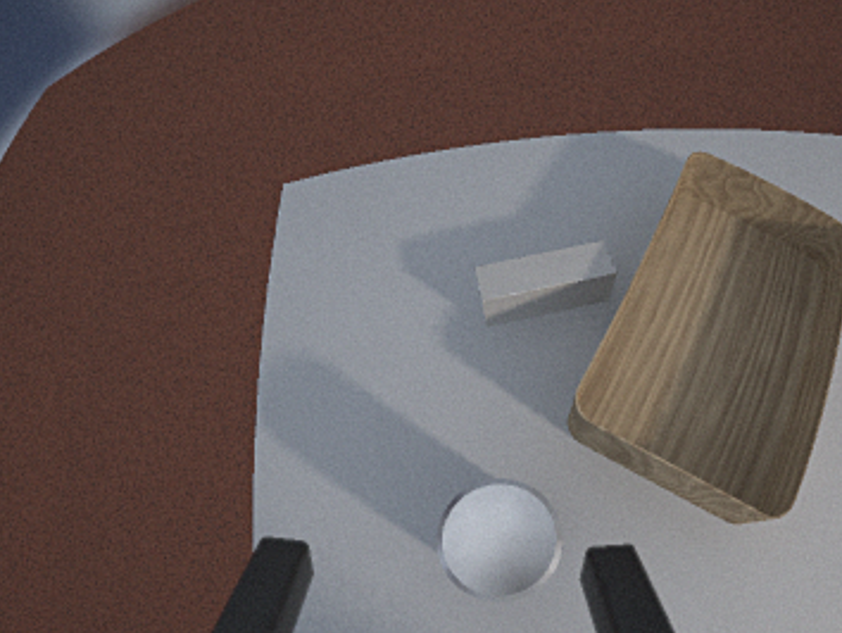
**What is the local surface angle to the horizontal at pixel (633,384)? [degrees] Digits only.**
0

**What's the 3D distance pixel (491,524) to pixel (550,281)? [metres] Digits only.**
0.208

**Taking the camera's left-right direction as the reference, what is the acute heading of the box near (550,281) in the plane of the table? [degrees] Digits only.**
8

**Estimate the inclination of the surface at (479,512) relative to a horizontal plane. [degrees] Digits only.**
0

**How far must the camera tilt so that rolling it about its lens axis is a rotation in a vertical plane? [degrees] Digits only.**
60

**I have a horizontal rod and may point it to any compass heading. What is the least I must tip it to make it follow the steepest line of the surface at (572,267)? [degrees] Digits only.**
1

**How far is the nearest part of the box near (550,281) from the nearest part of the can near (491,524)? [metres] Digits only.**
0.150

